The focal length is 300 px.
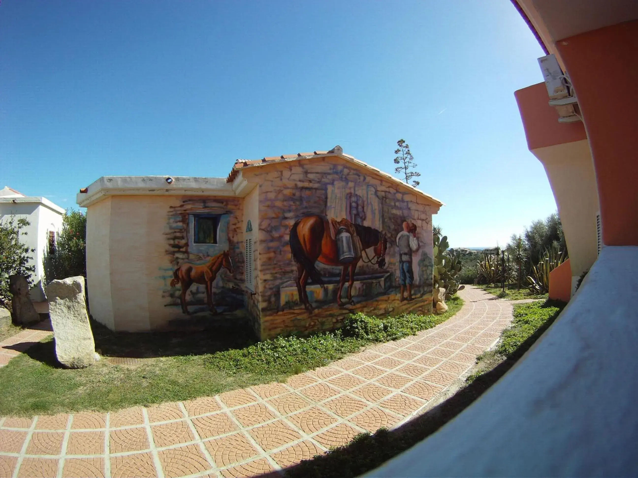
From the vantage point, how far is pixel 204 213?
26.3 ft

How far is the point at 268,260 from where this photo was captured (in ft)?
21.9

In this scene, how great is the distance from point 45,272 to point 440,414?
15.4 metres

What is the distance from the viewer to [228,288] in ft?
26.7

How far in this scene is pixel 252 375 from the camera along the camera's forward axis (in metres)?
5.21

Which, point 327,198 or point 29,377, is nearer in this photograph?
point 29,377

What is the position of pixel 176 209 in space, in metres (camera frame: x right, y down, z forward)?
(-3.70, -0.77, 7.85)

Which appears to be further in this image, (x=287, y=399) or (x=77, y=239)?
(x=77, y=239)

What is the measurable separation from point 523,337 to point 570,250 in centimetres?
384

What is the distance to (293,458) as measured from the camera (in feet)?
10.4

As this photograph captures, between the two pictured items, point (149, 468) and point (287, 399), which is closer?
point (149, 468)

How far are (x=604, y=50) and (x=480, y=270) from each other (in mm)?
18996

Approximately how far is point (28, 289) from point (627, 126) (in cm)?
1288

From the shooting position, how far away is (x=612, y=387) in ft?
2.89

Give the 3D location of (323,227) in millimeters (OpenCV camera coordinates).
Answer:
(97, -274, 7254)

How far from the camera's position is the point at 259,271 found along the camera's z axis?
6.60m

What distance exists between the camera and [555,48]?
2.61 m

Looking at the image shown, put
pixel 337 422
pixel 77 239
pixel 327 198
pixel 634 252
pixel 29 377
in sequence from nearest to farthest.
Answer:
1. pixel 634 252
2. pixel 337 422
3. pixel 29 377
4. pixel 327 198
5. pixel 77 239

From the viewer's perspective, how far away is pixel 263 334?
257 inches

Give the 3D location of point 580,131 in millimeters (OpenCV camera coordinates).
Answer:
(5996, -2467, 6945)

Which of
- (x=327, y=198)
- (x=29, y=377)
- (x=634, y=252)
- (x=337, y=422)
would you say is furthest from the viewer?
(x=327, y=198)

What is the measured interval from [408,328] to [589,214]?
540 centimetres

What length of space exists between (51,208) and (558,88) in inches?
699
